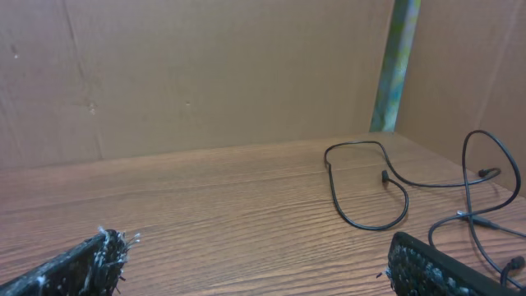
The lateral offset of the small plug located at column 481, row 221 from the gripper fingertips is 32.0 centimeters to the right.
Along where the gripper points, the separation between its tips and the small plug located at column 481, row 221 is 23.5 centimeters.
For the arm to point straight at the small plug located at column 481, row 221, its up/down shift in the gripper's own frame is 18.8 centimeters down.
